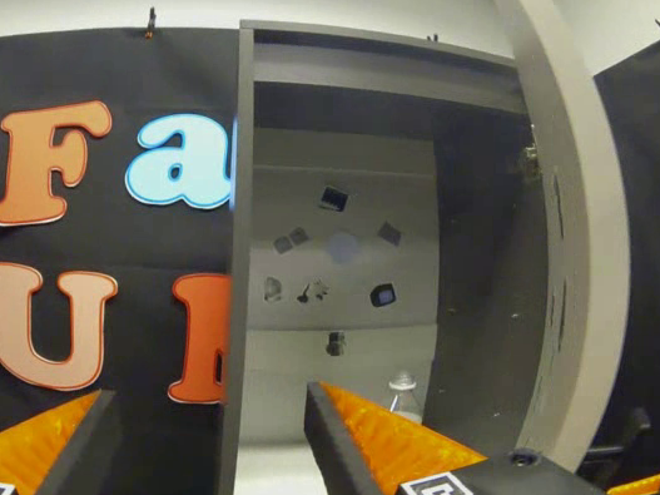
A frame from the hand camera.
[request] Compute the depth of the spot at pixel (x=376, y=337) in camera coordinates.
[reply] approximately 63.3 cm
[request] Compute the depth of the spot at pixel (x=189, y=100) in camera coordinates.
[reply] approximately 77.8 cm
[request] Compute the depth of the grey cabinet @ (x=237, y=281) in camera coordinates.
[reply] approximately 32.0 cm
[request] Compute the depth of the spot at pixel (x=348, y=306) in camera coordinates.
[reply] approximately 63.1 cm
